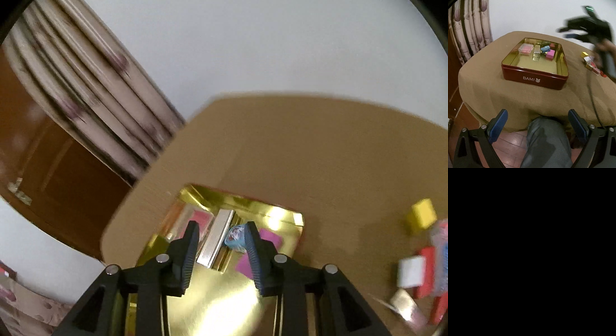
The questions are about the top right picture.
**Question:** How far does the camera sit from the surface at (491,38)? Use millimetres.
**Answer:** It's about 724 millimetres away.

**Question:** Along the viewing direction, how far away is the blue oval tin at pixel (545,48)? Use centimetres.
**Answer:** Looks like 30.0 centimetres.

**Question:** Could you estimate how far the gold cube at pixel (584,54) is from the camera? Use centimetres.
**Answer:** About 33.4 centimetres.

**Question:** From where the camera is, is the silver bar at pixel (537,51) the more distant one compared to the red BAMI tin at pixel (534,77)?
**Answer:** yes

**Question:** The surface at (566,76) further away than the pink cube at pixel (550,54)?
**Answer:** no

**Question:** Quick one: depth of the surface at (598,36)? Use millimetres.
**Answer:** 118 millimetres from the camera.

